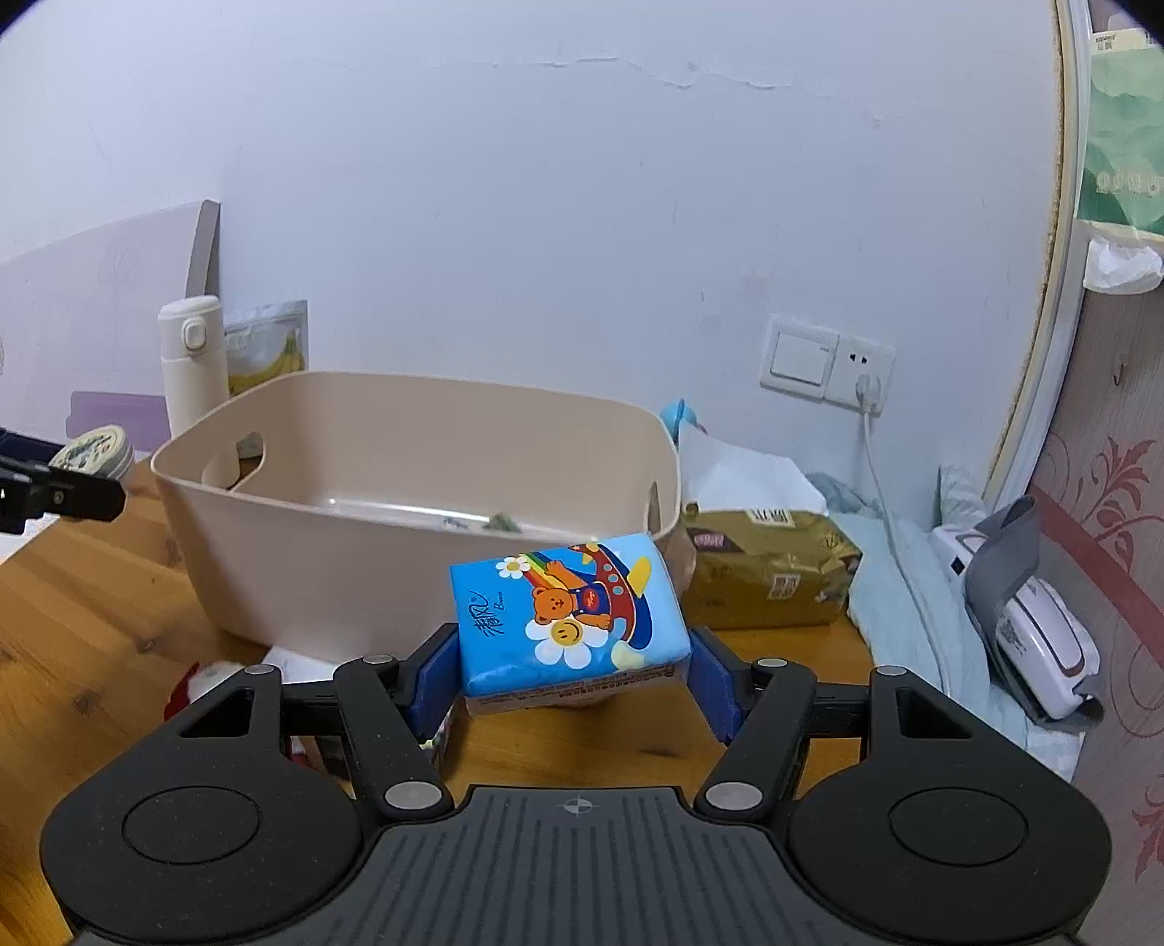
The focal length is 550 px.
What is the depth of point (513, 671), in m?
0.12
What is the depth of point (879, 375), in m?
0.60
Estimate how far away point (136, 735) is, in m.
0.21
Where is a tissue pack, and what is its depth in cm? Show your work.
Pixel: (588, 618)
Edges: (460, 641), (678, 604)
Size in the image = √((678 - 460)² + (641 - 604)²) = 221 px
Actual size ≈ 5.4 cm
Depth = focal length · actual size / size in the image = 550 · 5.4 / 221 = 13.4 cm
